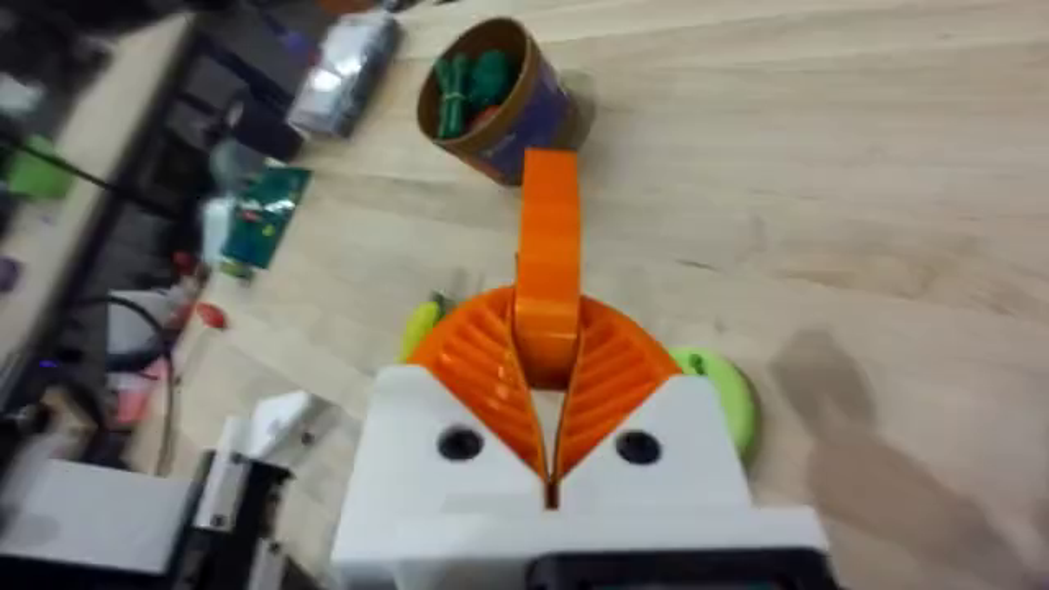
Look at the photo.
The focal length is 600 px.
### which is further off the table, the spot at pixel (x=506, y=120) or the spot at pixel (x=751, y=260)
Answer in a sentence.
Of the spot at pixel (x=506, y=120) and the spot at pixel (x=751, y=260), the spot at pixel (x=506, y=120) is higher.

